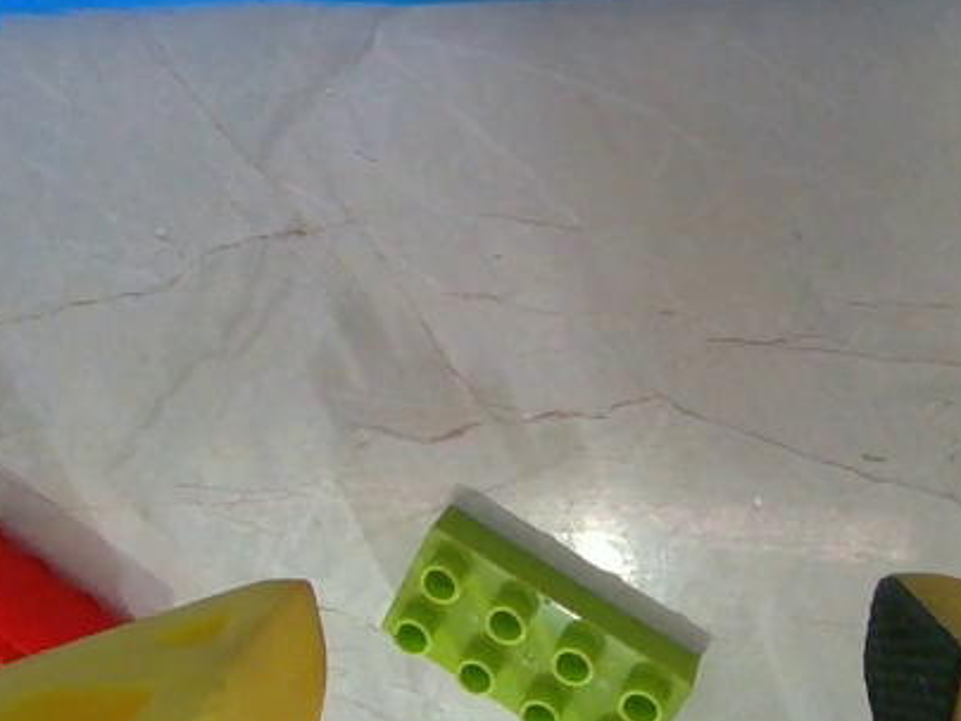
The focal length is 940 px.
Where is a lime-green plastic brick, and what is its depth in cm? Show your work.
Location: (595, 679)
Edges: (502, 706), (577, 582)
Apparent size = √((577 - 502)² + (706 - 582)²) = 145 px
Real size ≈ 3.3 cm
Depth = focal length × real size / apparent size = 940 × 3.3 / 145 = 21.4 cm
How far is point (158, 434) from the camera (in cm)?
22.3
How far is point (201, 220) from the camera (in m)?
0.204
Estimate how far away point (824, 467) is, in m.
0.181
